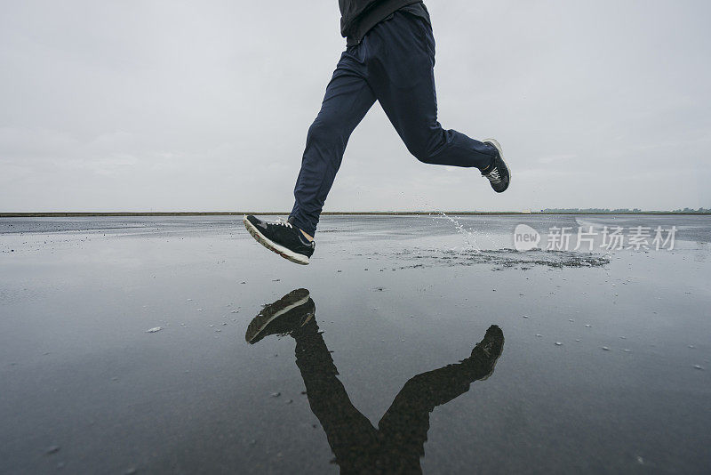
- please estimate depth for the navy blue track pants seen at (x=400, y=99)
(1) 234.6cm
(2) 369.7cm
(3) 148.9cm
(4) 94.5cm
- 3
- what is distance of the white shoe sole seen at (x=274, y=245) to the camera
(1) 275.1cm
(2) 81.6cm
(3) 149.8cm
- 3
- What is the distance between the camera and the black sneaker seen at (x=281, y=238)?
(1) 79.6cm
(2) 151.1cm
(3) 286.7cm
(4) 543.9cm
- 2
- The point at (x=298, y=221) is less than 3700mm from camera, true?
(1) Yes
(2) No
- 1
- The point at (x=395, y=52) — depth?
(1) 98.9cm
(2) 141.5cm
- 2
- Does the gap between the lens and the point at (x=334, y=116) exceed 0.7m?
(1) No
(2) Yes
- 2
